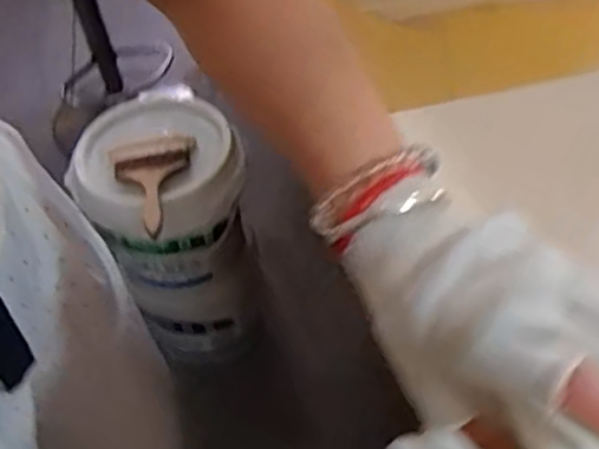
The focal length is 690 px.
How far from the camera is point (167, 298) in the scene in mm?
1219

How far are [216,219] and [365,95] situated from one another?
30.00 inches

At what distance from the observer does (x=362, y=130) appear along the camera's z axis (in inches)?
13.33

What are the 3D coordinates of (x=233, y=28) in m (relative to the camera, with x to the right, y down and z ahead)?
(-0.032, -0.095, 0.349)

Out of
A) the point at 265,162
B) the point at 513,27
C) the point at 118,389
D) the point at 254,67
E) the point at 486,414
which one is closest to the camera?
the point at 486,414

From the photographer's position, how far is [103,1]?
70.58 inches

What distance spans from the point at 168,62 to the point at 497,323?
5.644ft

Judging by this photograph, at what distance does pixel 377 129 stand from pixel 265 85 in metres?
0.062

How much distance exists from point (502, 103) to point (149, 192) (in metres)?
0.663

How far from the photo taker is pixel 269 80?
1.155 feet

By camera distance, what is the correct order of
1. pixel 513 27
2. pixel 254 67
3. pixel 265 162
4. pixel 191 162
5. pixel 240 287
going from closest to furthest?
pixel 254 67
pixel 513 27
pixel 191 162
pixel 240 287
pixel 265 162

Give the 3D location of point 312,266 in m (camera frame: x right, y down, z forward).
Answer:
(0.032, 0.105, 1.716)

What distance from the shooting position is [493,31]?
0.664 m

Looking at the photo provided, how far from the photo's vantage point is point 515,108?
469 mm

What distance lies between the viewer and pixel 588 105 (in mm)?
462

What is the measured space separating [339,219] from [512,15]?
426mm

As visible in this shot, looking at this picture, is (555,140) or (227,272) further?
(227,272)

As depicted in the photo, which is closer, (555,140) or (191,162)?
(555,140)

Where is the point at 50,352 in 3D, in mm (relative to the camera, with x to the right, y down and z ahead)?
(-228, 118, 628)

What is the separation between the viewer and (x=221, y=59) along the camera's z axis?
1.193 feet

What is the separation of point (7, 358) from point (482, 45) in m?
0.491

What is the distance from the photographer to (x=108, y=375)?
28.94 inches

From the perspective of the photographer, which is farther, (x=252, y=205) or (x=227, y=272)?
(x=252, y=205)
